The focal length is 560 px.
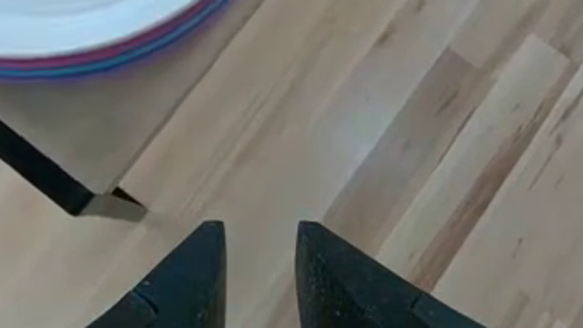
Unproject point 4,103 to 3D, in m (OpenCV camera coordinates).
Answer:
(-0.124, -0.026, 0.226)

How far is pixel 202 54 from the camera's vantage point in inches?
9.62

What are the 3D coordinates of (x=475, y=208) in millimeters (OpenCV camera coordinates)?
(127, 31, 410)

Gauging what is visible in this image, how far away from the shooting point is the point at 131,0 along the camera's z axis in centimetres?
21.0

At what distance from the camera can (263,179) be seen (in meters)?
0.389

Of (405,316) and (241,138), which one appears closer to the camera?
(405,316)

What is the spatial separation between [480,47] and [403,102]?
0.248 ft

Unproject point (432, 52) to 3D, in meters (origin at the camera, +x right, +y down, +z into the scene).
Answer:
(0.103, -0.083, 0.427)

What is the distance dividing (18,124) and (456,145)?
0.989 ft

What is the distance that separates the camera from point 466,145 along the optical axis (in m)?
0.418

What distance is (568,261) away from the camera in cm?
41.4

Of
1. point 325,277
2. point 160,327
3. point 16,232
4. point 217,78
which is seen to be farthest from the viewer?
point 217,78

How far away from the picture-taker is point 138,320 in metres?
0.064

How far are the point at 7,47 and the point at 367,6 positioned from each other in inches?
11.69

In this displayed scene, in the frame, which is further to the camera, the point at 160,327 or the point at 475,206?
the point at 475,206

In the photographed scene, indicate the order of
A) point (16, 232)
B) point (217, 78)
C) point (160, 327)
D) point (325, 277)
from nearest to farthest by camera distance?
point (160, 327) < point (325, 277) < point (16, 232) < point (217, 78)

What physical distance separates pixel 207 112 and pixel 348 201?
0.383 feet

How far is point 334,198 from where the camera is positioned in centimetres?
39.5

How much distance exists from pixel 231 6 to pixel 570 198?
298mm

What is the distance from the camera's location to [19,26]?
194 millimetres

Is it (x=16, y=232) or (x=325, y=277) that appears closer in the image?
(x=325, y=277)

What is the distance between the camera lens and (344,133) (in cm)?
40.5

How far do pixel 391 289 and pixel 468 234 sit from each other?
1.135 ft
